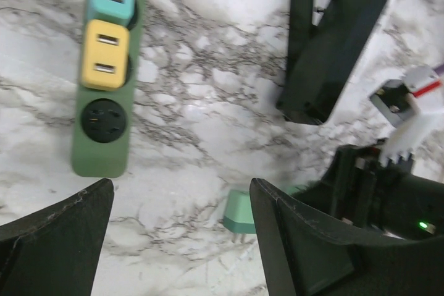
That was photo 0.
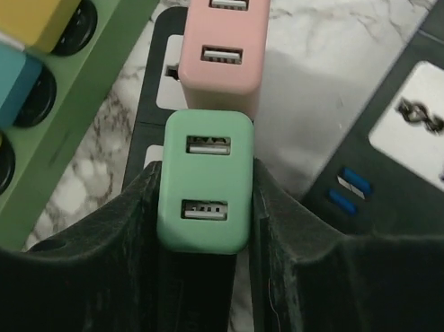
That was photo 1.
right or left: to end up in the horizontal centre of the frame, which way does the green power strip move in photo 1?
Right.
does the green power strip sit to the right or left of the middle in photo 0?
Left.
